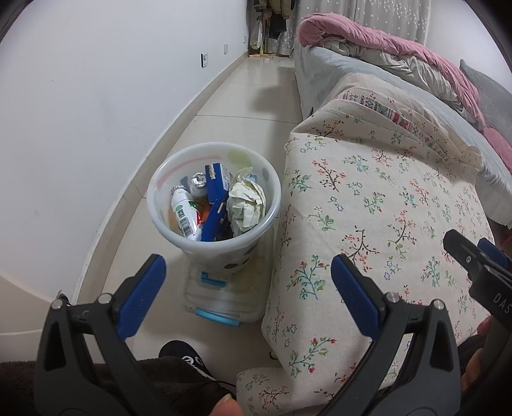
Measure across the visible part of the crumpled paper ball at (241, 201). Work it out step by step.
Physical size ≈ 4.7 cm
Opposite edges: (226, 206), (264, 195)
Size in the image = √((264 − 226)² + (206 − 195)²) = 40 px
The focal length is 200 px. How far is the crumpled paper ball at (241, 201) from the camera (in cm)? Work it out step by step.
Depth = focal length × physical size / size in the image = 200 × 4.7 / 40 = 23.5 cm
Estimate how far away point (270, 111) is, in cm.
102.9
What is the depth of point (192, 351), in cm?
34.4
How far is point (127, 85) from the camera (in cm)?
44.1
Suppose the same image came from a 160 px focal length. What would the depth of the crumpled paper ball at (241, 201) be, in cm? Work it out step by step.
Depth = focal length × physical size / size in the image = 160 × 4.7 / 40 = 18.8 cm
